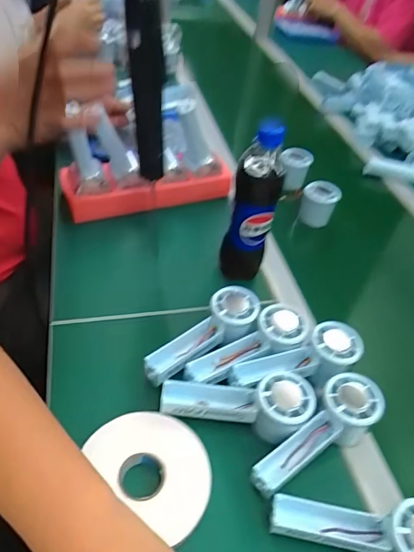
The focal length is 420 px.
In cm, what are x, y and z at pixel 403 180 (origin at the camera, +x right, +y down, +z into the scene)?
(42.3, -20.6, 91.0)

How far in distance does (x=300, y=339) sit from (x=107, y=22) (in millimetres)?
1075

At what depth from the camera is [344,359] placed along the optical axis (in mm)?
467

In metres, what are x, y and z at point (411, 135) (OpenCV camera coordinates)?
(0.465, -0.319, 0.959)

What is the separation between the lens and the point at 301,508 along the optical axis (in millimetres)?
375

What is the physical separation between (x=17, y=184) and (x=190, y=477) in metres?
0.538

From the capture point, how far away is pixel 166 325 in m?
0.578

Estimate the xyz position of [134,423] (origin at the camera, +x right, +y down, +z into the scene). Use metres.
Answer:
(-0.073, 0.148, 0.421)

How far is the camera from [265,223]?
54.7 centimetres

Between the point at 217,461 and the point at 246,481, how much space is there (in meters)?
0.034

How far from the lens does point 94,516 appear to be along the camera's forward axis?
0.275 metres

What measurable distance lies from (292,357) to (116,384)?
299 millimetres

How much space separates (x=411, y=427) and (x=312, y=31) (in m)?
1.537

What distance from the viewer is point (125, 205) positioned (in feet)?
2.265

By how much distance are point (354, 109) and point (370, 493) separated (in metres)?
0.967

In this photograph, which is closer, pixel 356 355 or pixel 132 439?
pixel 132 439

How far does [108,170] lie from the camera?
2.366 feet

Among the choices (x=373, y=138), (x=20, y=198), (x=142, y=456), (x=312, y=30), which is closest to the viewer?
(x=142, y=456)

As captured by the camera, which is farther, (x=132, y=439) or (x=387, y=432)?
(x=387, y=432)

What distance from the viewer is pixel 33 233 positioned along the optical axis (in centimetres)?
70.1

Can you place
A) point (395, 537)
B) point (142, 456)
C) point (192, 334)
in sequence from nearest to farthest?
point (395, 537) → point (142, 456) → point (192, 334)

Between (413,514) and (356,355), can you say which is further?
(356,355)

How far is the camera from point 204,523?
1.372 feet
